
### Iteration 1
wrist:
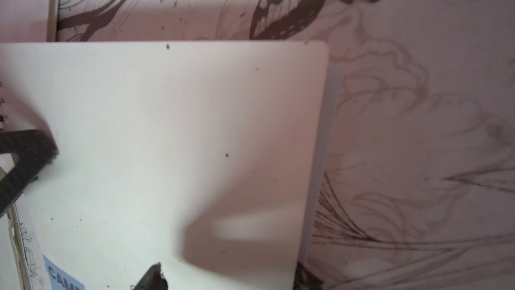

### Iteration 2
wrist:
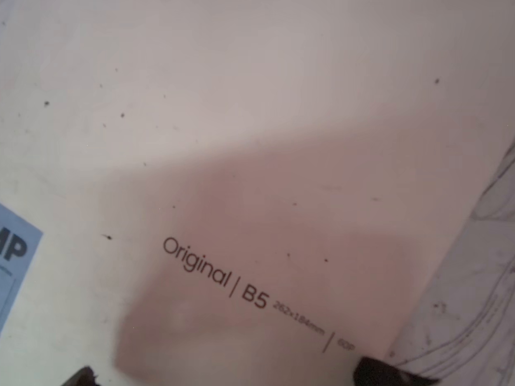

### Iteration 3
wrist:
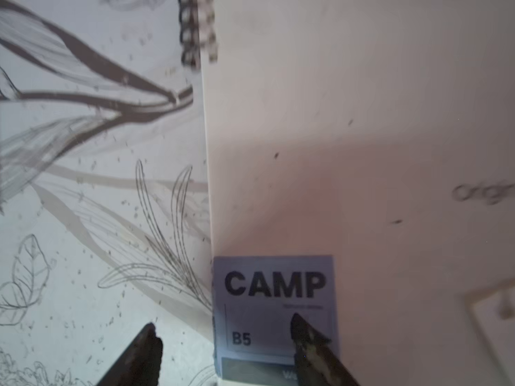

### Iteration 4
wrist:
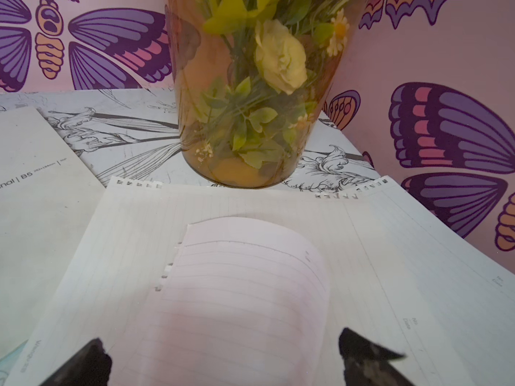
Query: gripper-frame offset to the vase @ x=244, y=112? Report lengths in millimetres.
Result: Right: 15 mm; up: 68 mm; forward: 154 mm.
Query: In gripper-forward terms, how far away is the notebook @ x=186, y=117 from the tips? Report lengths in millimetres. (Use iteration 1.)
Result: Roughly 22 mm.
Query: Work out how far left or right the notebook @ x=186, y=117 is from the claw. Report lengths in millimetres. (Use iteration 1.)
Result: Left: 16 mm.
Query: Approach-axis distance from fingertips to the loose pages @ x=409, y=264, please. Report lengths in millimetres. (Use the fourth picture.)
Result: Roughly 113 mm.
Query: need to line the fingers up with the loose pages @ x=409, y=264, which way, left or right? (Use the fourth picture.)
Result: Right.
